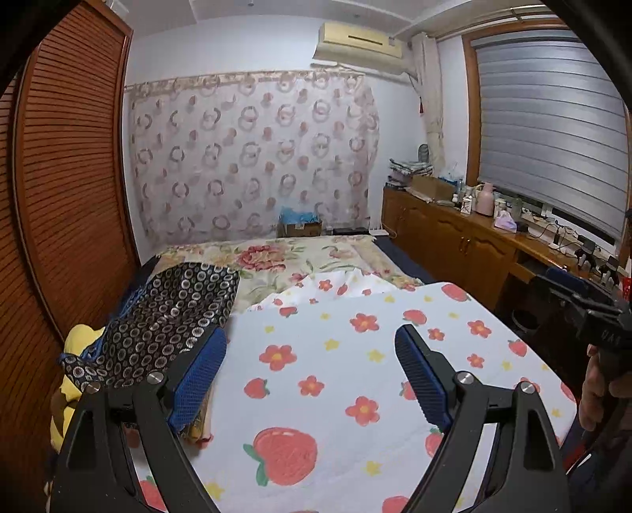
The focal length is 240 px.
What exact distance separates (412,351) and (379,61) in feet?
7.842

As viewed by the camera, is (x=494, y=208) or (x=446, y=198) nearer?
(x=494, y=208)

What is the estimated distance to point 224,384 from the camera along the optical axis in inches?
11.65

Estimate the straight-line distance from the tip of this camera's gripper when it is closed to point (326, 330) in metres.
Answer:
0.285

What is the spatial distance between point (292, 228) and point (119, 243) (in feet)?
4.338

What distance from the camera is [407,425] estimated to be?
235 millimetres

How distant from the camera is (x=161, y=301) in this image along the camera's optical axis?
0.323 meters

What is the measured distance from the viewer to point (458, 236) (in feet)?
4.603

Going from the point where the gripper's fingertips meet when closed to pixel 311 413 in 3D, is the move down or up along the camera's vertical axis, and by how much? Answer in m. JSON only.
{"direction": "down", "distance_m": 0.150}

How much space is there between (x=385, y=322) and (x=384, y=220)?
2065mm

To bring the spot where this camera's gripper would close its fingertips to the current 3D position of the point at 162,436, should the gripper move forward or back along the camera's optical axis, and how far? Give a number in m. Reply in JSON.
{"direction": "back", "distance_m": 0.086}

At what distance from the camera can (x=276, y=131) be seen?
1792 millimetres

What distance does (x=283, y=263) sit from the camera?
123.8 cm

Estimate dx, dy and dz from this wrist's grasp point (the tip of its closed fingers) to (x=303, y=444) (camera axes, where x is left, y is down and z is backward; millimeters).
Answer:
(6, 170, -92)

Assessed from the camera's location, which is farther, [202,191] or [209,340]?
[202,191]

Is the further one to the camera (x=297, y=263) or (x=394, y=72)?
(x=394, y=72)

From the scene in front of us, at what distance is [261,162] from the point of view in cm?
188.1

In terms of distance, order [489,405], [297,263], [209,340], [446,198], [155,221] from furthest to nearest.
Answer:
[155,221]
[446,198]
[297,263]
[209,340]
[489,405]

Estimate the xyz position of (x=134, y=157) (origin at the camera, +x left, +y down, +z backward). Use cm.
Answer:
(149.0, -91.8, -153.0)

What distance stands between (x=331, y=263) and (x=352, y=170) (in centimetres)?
120.1

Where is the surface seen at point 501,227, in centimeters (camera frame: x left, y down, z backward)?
(-118.0, -23.2, -113.8)

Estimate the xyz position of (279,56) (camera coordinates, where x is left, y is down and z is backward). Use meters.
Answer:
(0.254, -1.749, -1.476)

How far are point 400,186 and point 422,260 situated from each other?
2.294ft

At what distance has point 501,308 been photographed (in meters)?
1.142

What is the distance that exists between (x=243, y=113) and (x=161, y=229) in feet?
4.020

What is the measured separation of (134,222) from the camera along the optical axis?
1.717 metres

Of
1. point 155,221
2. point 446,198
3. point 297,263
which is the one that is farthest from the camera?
point 155,221
